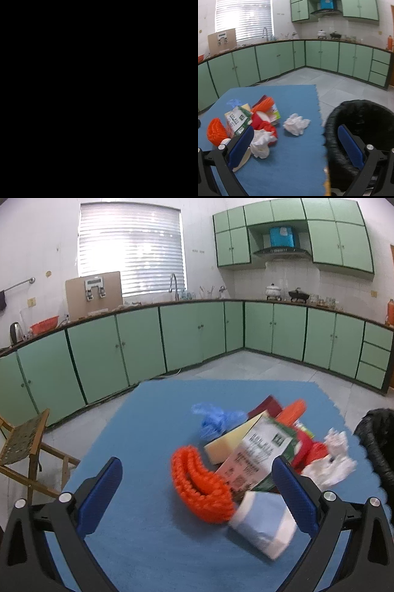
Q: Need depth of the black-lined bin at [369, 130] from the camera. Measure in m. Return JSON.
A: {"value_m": 0.36}
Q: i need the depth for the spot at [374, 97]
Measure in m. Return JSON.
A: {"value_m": 1.28}
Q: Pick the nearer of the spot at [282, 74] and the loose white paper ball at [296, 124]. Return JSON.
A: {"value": "loose white paper ball at [296, 124]"}
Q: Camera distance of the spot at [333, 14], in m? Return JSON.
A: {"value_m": 1.71}
